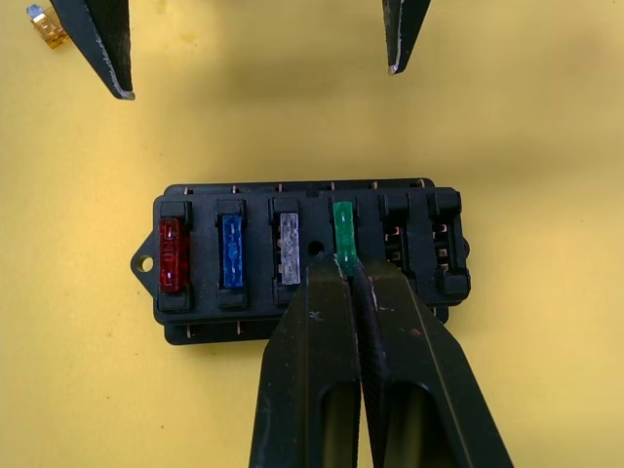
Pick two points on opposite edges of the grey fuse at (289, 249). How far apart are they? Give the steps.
Real span ≈ 1.9 cm
Endpoints: (288, 214), (290, 285)
Apparent span = √((290 − 288)² + (285 − 214)²) = 71 px
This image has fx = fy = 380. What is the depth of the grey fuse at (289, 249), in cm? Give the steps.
Distance from the camera = focal length × real span ÷ apparent span = 380 × 1.9 ÷ 71 = 10.2 cm
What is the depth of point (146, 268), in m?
0.122
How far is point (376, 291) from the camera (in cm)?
7.7
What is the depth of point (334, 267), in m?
0.094
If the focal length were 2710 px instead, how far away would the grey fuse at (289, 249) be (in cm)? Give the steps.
Distance from the camera = focal length × real span ÷ apparent span = 2710 × 1.9 ÷ 71 = 72.5 cm
